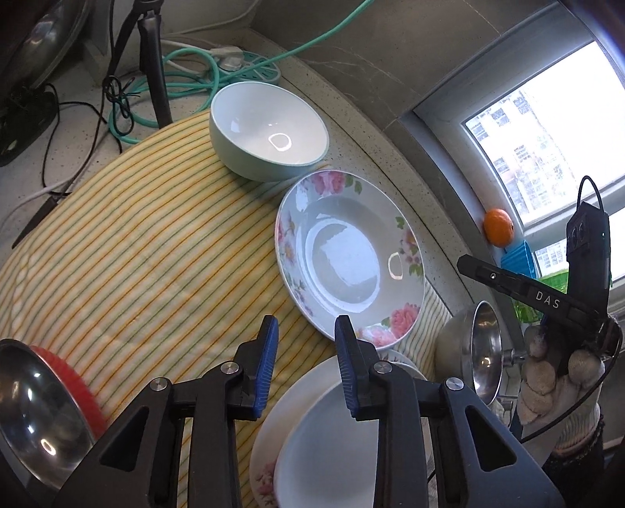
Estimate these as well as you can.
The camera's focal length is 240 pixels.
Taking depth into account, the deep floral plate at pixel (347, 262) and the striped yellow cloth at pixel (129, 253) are 20.1 cm apart.
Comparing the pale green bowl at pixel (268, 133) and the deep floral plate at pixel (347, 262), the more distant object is the deep floral plate.
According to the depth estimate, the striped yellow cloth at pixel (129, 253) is 14.8 cm from the camera.
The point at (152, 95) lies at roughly 16.4 cm from the camera.
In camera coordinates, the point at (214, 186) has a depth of 19.6 cm.
